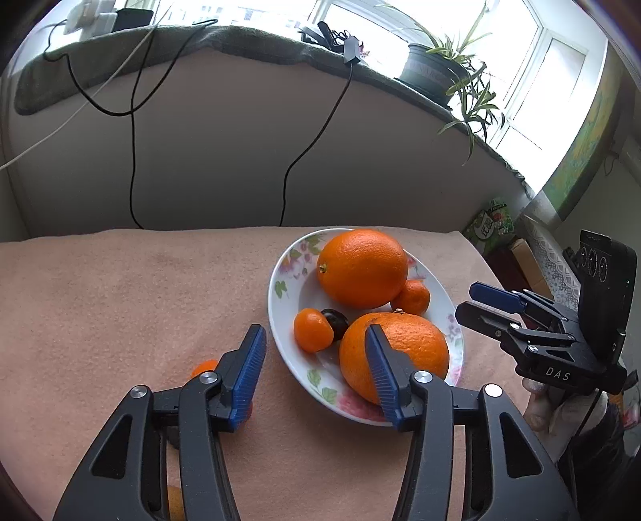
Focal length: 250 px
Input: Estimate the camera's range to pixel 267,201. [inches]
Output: around 15.2in
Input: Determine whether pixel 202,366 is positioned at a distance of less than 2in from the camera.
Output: no
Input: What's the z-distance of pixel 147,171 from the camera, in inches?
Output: around 10.2in
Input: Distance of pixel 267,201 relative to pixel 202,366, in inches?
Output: around 12.4in
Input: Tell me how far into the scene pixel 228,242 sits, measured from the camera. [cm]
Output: around 21.9cm
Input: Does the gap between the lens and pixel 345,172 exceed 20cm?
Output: yes
